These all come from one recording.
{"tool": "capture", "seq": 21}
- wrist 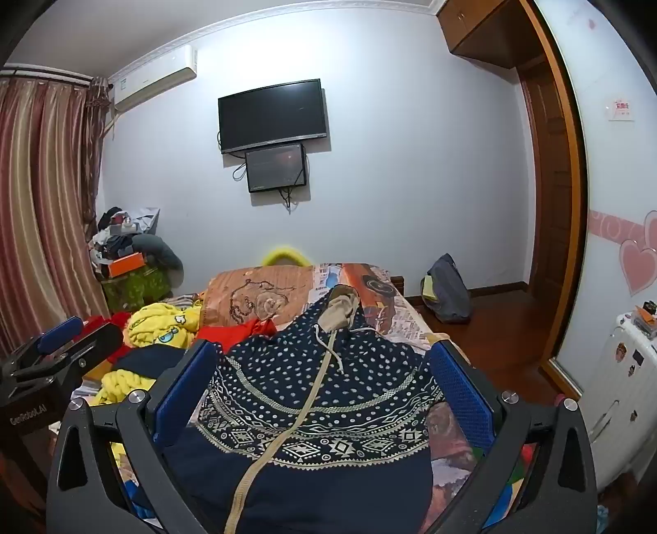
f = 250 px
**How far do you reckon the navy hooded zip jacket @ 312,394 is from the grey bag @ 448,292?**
4.3 feet

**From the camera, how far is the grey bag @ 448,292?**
4.7 feet

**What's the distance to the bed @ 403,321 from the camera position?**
2.2 feet

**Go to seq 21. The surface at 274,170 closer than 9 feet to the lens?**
yes

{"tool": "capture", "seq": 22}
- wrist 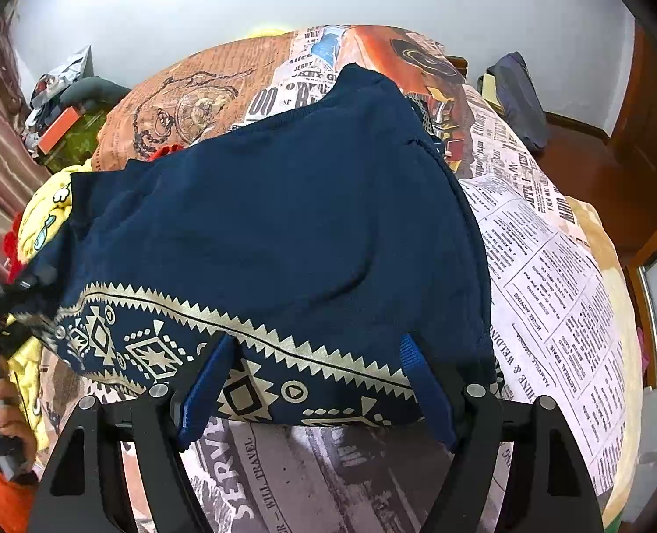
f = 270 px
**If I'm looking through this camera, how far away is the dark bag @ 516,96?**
2.4 feet

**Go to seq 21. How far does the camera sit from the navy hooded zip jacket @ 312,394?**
1.3 feet

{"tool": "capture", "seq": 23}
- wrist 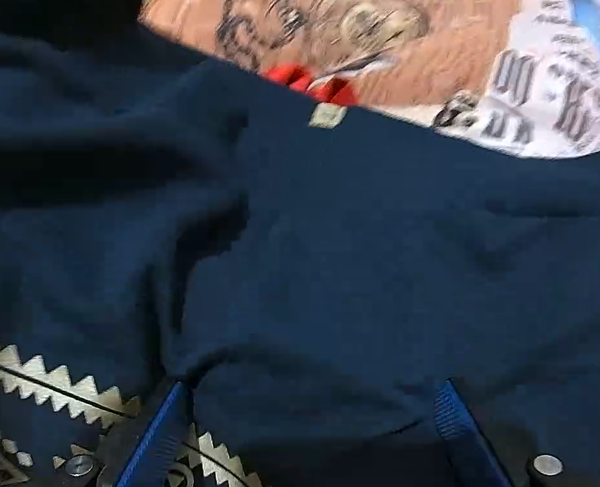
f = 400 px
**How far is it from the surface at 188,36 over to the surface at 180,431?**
1.2 feet

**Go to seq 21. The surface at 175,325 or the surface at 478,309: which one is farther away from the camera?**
the surface at 478,309

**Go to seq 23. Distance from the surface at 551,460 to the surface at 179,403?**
0.3 feet

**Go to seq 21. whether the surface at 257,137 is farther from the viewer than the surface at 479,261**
no

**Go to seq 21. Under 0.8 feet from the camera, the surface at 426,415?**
no

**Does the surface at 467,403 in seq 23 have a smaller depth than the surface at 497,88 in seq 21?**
yes

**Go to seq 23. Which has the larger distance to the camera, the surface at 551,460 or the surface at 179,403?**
the surface at 179,403

